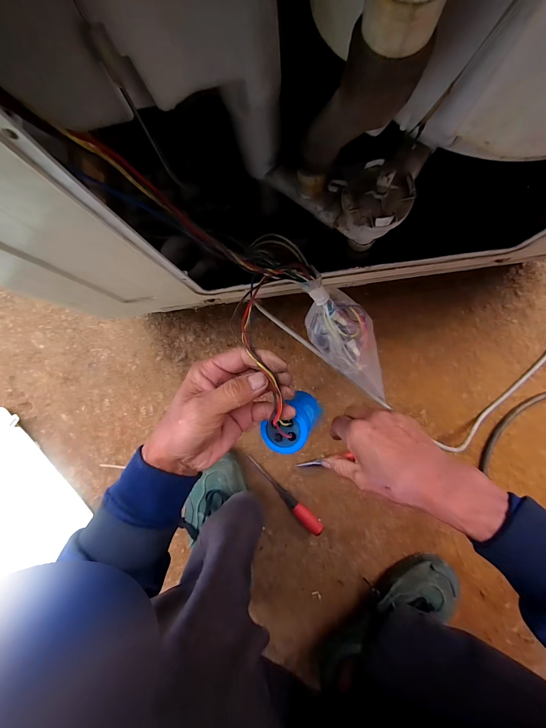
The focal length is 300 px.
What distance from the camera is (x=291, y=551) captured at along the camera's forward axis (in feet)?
1.697

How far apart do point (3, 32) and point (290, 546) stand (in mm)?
630

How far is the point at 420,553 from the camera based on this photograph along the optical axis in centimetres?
48.9

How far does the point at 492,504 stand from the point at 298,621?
45.6 centimetres

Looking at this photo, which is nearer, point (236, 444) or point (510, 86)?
point (510, 86)

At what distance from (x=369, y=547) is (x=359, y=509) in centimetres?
6.6

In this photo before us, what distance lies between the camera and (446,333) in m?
0.496

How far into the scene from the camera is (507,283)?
49.6 cm

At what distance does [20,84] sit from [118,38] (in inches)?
2.59

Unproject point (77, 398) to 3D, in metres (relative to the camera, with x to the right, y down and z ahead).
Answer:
(-0.367, 0.066, 0.564)

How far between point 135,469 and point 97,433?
1.135ft

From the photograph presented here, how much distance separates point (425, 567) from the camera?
456mm

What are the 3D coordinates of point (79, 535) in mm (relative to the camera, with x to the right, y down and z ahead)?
(-182, 161, 281)

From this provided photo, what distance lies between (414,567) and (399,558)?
0.042m

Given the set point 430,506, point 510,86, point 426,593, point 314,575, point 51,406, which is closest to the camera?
point 510,86

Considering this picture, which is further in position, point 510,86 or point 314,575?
point 314,575

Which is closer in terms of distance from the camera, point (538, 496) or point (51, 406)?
point (538, 496)

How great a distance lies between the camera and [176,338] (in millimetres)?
545

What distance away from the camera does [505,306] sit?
491 millimetres

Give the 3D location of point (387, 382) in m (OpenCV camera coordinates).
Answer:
(0.191, 0.032, 0.503)

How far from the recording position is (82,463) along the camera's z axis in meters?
0.553

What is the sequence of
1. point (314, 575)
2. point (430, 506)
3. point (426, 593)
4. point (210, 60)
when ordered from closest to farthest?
point (210, 60), point (430, 506), point (426, 593), point (314, 575)

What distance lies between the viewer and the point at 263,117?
26.4cm
